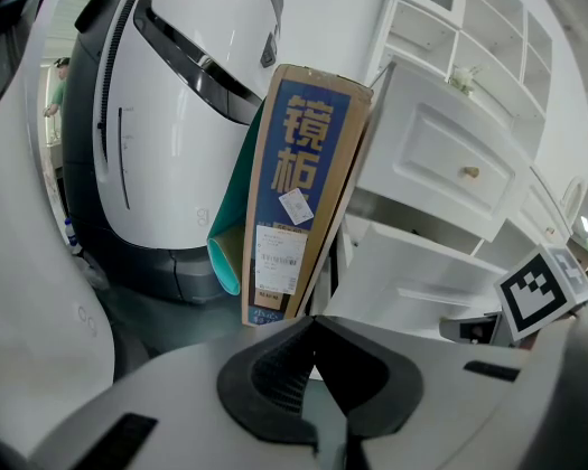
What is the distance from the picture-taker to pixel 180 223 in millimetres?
389

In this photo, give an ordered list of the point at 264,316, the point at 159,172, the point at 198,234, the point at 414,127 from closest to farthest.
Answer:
the point at 414,127 → the point at 159,172 → the point at 198,234 → the point at 264,316

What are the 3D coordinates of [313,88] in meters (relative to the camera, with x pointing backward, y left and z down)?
(-0.197, -0.022, -0.210)

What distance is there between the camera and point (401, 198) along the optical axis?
0.26m

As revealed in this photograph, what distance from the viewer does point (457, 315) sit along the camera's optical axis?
0.18 meters

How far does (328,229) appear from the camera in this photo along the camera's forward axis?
1.072 feet

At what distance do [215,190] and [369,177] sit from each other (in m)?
0.35

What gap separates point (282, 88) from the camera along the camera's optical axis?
7.96 inches

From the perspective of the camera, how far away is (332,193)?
274 mm

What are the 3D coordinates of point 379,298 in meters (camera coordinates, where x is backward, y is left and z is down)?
(-0.186, -0.104, 0.079)

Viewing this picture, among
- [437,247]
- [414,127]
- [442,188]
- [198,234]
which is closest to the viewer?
[437,247]

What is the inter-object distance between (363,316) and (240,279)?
31.0cm

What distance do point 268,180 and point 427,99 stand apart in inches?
11.57

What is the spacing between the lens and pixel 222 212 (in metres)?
0.34

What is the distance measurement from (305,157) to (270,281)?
0.943 ft

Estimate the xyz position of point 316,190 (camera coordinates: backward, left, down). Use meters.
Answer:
(-0.276, -0.037, -0.074)

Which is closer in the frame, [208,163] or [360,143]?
[360,143]

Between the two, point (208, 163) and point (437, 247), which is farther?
point (208, 163)

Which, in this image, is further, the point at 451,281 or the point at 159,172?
the point at 159,172

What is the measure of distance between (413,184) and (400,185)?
0.03m

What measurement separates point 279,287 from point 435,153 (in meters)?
0.43

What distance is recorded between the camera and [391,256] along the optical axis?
157 millimetres

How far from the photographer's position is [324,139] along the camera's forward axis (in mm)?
232
